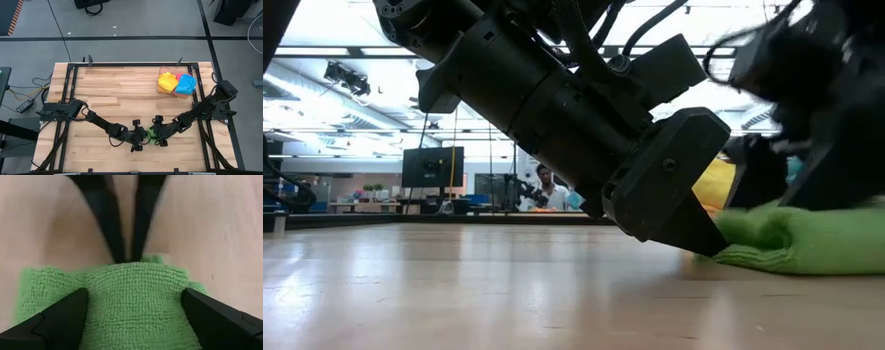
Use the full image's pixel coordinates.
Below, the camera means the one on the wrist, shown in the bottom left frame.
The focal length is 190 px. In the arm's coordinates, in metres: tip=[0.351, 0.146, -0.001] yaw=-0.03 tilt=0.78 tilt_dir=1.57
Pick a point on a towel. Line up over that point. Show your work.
Towel: at (133, 309)
Spot straight below the gripper: (139, 295)
Gap right in the image ≈ -0.004 m
Gap up in the image ≈ -0.009 m
Image right, in the arm's axes = (cos(yaw), sin(yaw)) = (cos(-0.03), sin(-0.03)) = (1.000, -0.030)
Image up, in the arm's axes = (-sin(yaw), cos(yaw)) = (0.030, 1.000)
Move = gap right × image right + gap up × image up = -0.004 × (1.000, -0.030) + (-0.009) × (0.030, 1.000) = (-0.004, -0.009) m
Target = tip + move = (0.351, 0.146) + (-0.004, -0.009) = (0.347, 0.137) m
Distance to move = √((-0.004)² + (-0.009)²) = 0.010 m
Already lined up (within 0.02 m)? 0.010 < 0.02, so yes
